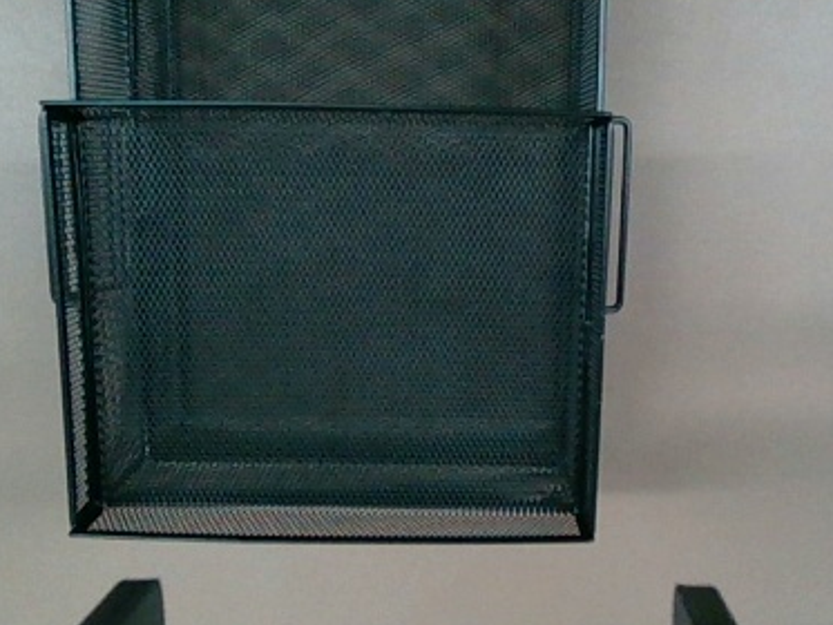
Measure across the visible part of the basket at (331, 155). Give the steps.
Real size: about 26.6 cm
Edge pixels: (48, 187), (624, 201)
Size in pixels = sqrt((624 - 48)^2 + (201 - 187)^2) = 576 px
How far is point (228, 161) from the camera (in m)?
0.515
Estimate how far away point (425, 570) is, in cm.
56.6
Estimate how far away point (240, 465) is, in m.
0.497
